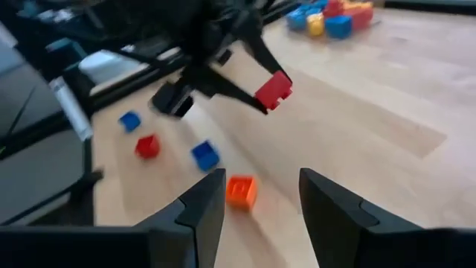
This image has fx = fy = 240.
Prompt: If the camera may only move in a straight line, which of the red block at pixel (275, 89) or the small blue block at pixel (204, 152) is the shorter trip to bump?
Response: the red block

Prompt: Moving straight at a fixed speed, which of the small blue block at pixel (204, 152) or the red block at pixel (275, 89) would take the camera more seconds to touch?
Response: the small blue block

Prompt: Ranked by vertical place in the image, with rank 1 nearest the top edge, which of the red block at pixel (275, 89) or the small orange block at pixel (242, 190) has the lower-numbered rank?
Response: the red block

